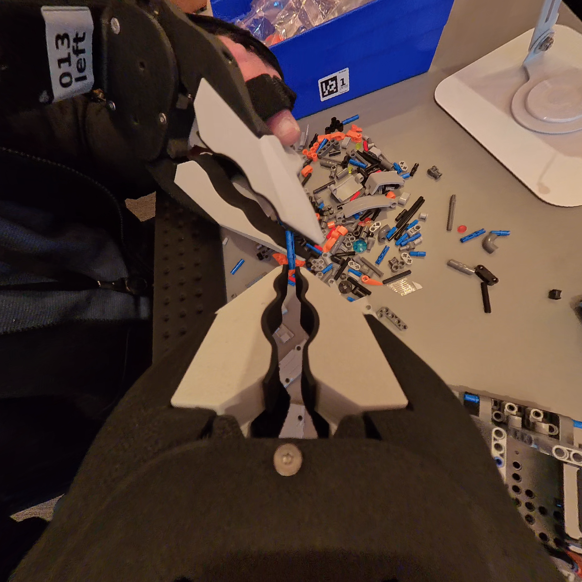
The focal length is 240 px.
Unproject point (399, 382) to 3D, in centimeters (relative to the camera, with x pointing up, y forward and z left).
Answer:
(-2.6, 6.9, -3.1)

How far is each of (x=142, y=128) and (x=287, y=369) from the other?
0.235m

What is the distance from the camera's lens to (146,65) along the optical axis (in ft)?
0.419

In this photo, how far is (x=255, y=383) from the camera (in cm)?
6.8

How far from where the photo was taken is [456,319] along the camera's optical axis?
0.801 ft

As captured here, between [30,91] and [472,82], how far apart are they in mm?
437

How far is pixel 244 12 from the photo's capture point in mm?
386

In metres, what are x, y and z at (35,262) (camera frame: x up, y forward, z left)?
(0.031, 0.268, 0.280)

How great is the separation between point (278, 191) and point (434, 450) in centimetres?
12.8

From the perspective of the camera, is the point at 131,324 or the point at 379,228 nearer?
the point at 379,228

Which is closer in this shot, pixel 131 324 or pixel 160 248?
pixel 131 324

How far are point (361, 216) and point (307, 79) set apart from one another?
0.195 m

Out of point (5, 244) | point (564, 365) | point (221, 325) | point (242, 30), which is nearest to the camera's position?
point (221, 325)

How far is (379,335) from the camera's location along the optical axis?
8.5 centimetres

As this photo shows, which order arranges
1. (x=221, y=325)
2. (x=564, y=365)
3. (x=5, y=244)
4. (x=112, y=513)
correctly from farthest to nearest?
(x=5, y=244) > (x=564, y=365) > (x=221, y=325) > (x=112, y=513)

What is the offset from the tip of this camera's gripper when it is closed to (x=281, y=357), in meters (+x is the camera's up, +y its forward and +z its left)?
(-0.091, 0.125, 0.011)

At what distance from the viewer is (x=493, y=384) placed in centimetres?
22.2

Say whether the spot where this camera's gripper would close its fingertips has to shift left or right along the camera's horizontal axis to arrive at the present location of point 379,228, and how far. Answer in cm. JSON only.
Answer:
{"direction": "right", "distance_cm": 10.3}

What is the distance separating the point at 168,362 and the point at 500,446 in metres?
0.206

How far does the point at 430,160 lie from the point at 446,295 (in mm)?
171

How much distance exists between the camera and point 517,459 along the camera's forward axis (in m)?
0.186

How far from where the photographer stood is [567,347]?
0.216 meters

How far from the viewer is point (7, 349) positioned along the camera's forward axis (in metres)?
0.218

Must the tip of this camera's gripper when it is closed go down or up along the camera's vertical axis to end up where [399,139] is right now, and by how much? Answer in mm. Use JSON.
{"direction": "up", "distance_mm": 182}

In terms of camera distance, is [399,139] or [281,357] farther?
[399,139]

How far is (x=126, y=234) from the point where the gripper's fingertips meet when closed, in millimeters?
310

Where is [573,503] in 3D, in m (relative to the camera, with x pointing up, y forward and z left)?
(-0.146, 0.168, -0.194)
